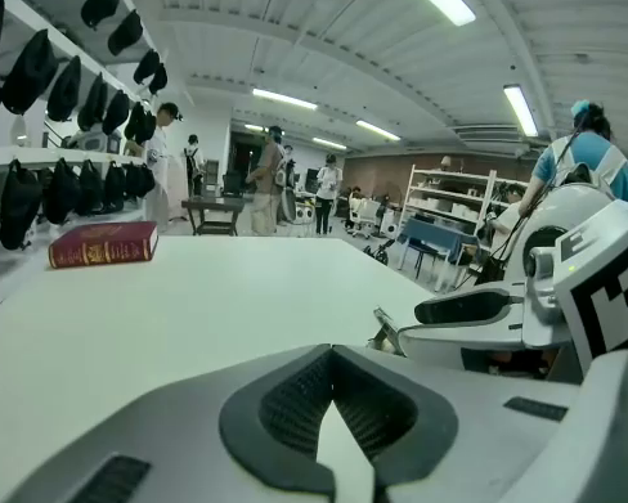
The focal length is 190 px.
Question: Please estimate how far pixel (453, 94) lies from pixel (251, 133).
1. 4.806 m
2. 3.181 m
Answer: 1.

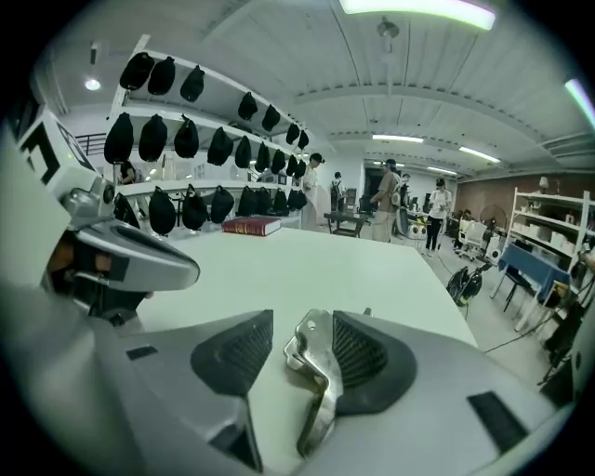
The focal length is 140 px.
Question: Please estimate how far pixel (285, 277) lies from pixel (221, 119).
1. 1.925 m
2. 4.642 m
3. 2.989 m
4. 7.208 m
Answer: 1.

